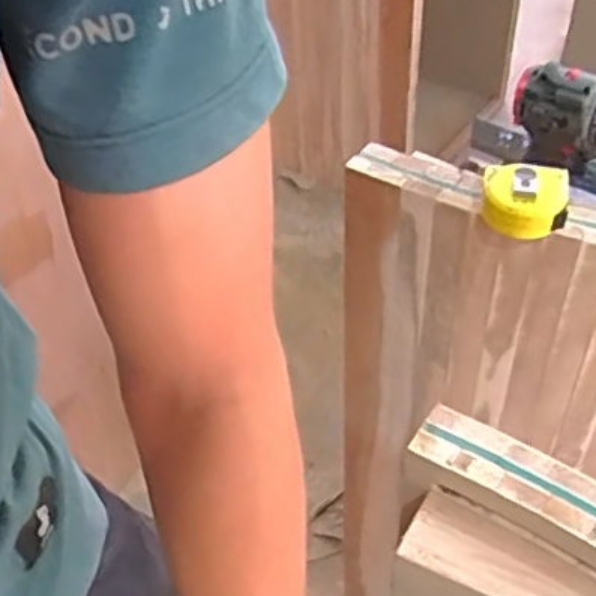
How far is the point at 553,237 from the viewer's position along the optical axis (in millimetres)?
659

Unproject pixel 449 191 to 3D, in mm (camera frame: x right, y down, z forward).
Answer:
(129, -89, 699)

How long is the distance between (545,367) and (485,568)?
32.9 centimetres

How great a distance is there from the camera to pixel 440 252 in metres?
0.737

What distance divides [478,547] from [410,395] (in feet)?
1.314

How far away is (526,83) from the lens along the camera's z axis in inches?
30.36

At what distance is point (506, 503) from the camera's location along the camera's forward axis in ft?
1.610

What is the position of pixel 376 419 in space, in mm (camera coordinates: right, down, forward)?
(92, 141, 960)

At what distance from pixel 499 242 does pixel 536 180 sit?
0.194 feet

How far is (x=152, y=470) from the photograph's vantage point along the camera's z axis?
0.376 m

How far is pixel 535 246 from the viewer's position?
671mm

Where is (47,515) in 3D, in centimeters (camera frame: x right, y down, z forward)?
(-13.7, 12.1, 47.8)

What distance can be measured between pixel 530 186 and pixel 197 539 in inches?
16.07

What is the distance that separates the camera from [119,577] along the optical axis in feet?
1.874

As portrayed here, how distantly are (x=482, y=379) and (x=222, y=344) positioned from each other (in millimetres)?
539

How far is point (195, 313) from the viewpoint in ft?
1.031

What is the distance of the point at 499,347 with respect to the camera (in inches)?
30.49

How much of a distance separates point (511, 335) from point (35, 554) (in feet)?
1.492
